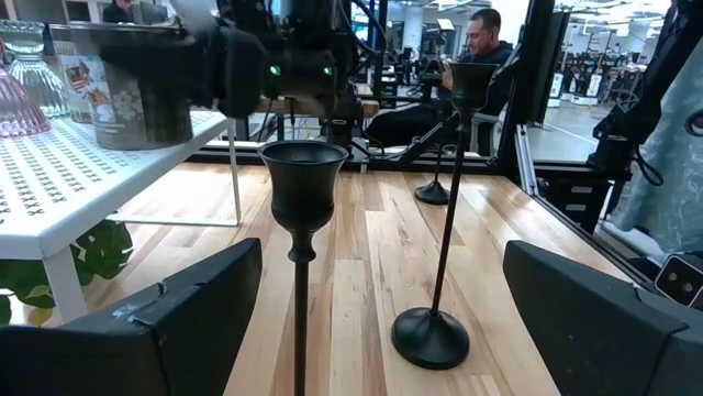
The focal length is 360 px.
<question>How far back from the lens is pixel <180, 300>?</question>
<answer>About 2.6 in</answer>
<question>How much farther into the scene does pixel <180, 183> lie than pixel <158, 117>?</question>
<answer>About 13.8 in</answer>
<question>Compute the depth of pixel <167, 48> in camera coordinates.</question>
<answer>About 10.1 in</answer>
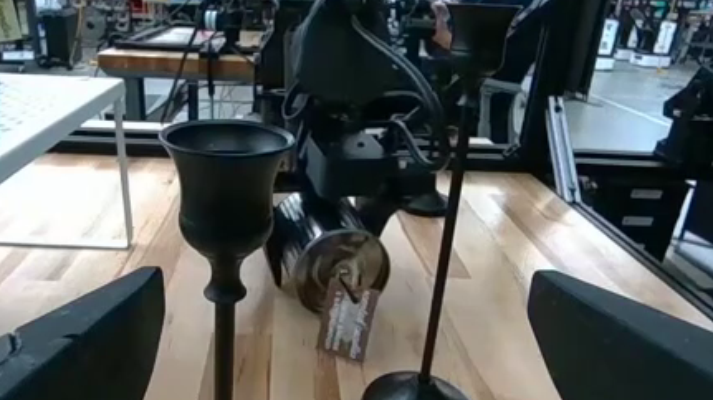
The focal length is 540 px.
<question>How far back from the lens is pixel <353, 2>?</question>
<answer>About 12.9 in</answer>
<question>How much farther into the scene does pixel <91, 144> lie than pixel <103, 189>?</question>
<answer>About 4.8 in</answer>
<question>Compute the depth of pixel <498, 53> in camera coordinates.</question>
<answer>About 9.6 in</answer>
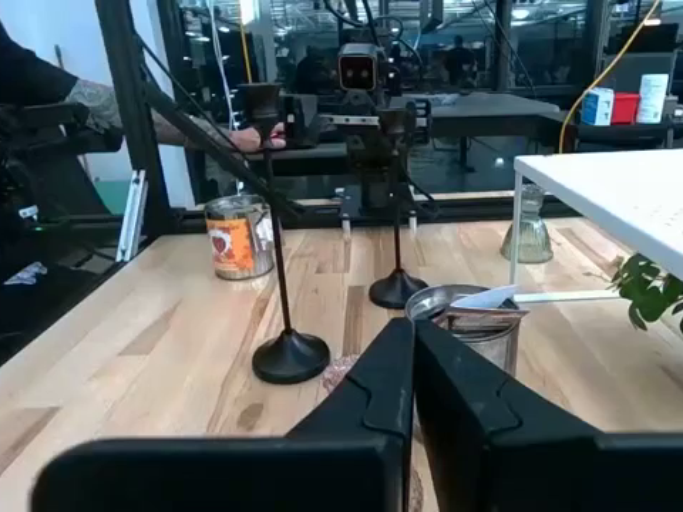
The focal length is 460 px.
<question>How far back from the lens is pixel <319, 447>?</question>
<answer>About 1.4 in</answer>
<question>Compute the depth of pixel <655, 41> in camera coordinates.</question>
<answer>About 106.1 in</answer>
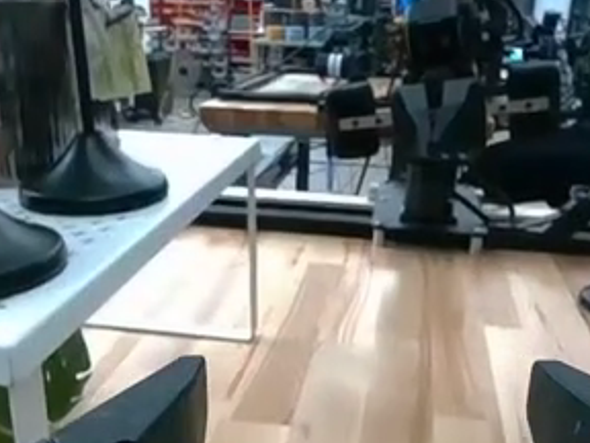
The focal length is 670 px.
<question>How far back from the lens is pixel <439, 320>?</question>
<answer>About 22.6 in</answer>
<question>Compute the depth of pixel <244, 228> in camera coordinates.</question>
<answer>About 31.6 in</answer>
